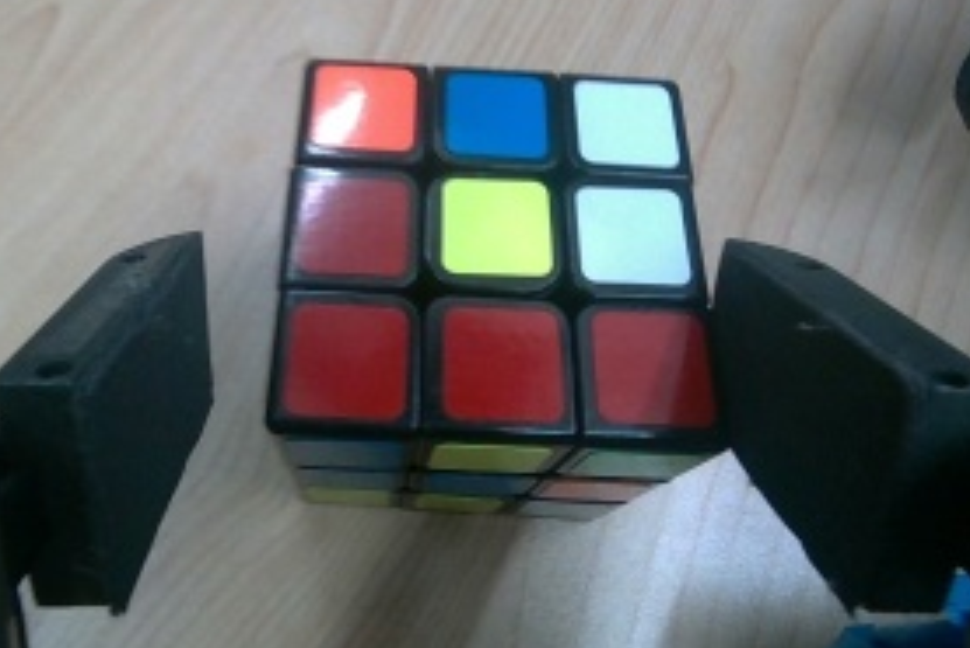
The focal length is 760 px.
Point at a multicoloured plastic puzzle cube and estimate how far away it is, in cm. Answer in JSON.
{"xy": [495, 376], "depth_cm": 9.1}
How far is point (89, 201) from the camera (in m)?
0.166
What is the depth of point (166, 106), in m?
0.177
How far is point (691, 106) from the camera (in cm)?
18.1
